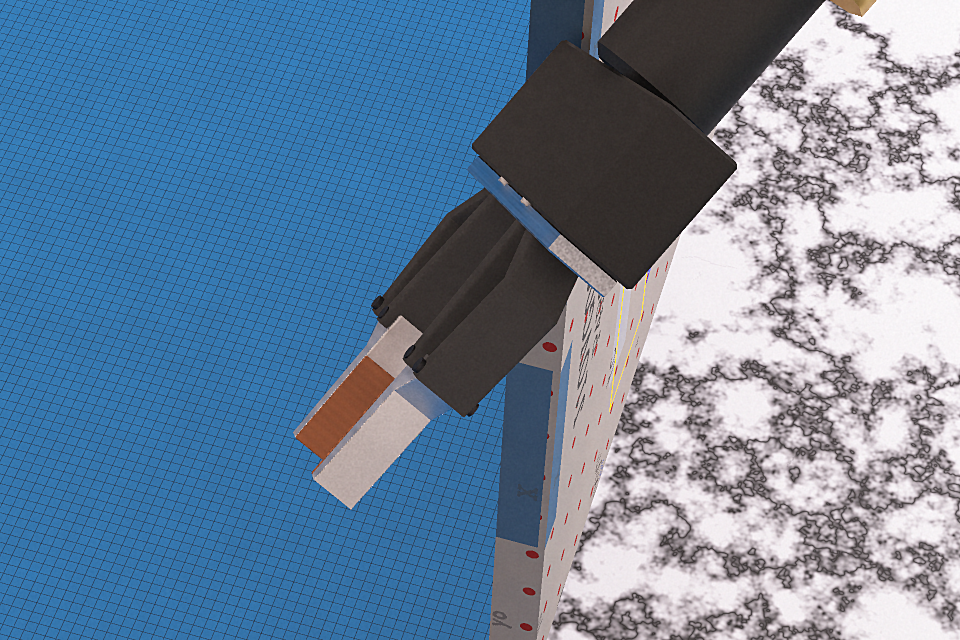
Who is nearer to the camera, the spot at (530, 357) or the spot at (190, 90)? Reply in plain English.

In this photo, of the spot at (530, 357) and the spot at (190, 90), the one closer to the camera is the spot at (530, 357).

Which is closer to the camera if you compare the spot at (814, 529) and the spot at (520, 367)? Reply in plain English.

Of the spot at (814, 529) and the spot at (520, 367), the one in front from the camera's view is the spot at (520, 367).

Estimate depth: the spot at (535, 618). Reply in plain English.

The range from the camera to the spot at (535, 618) is 1.16 m.

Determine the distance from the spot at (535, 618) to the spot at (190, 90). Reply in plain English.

Measured point to point, the spot at (535, 618) and the spot at (190, 90) are 1.51 m apart.

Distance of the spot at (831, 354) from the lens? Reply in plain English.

The distance from the camera to the spot at (831, 354) is 1.31 m.

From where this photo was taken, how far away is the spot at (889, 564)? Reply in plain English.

From the lens, the spot at (889, 564) is about 1.24 m away.

